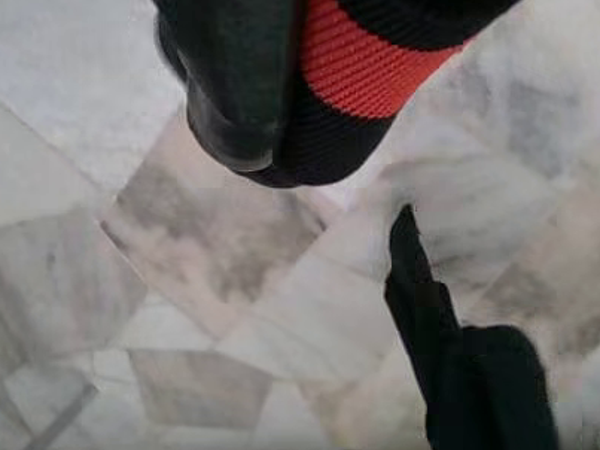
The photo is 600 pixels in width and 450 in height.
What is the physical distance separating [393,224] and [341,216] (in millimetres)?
82

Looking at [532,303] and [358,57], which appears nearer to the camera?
[358,57]

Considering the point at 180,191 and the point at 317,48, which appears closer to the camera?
the point at 317,48

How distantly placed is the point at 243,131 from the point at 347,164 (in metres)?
0.017

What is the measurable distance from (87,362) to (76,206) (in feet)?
0.863

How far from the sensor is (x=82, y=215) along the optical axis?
34.20 inches

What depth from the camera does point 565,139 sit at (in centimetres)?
93.0

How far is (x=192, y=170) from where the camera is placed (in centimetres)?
87.1

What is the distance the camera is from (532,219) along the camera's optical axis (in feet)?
3.028

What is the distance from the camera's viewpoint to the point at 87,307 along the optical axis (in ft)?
3.129

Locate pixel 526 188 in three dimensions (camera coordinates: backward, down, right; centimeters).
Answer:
(-90.8, -5.6, 33.4)

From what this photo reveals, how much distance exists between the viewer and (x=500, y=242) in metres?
0.950

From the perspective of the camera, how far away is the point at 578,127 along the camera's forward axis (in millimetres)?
922

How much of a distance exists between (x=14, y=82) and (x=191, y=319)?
45.3cm

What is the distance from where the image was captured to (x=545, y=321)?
1.037m

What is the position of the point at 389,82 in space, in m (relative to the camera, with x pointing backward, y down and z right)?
(-0.062, -0.015, 0.009)

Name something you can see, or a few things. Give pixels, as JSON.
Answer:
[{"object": "red band", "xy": [371, 61]}]
